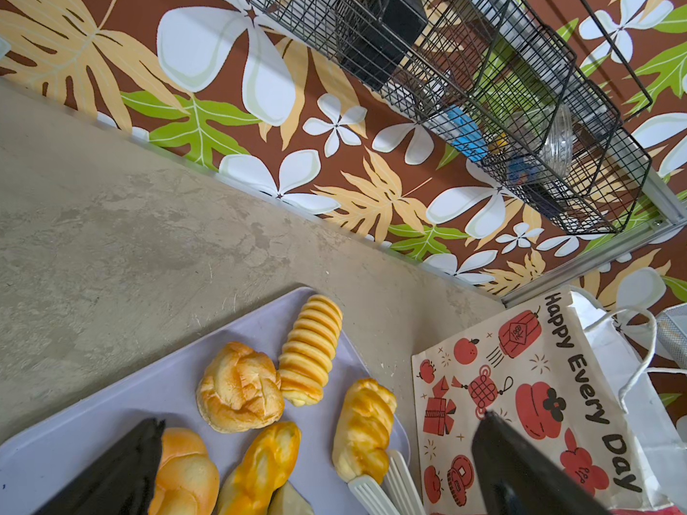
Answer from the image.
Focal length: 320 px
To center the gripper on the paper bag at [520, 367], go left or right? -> Right.
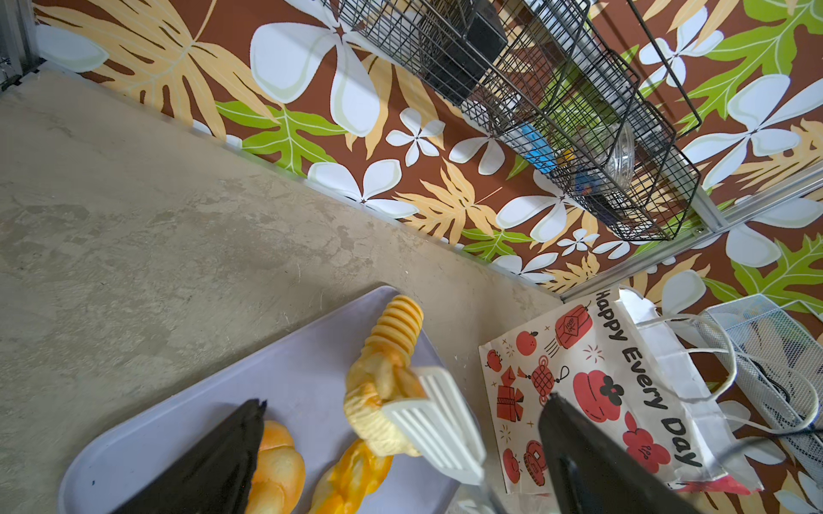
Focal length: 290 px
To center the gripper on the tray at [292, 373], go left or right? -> Left.
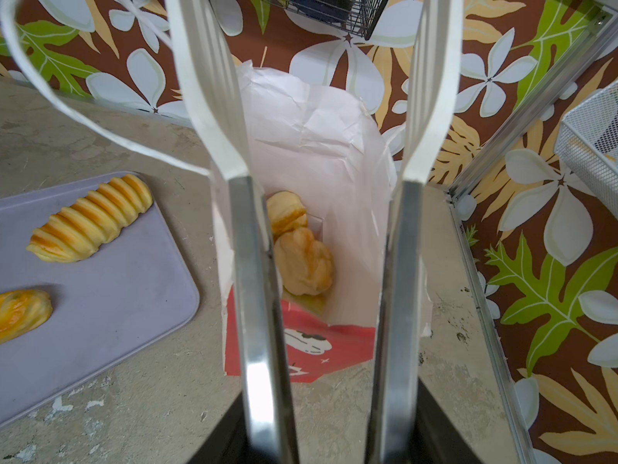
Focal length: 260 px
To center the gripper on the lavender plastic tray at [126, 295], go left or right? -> Left.
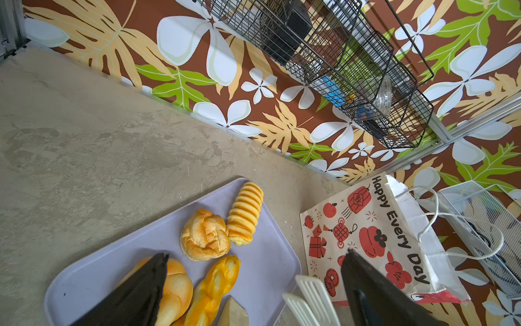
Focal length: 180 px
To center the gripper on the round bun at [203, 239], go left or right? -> Left.
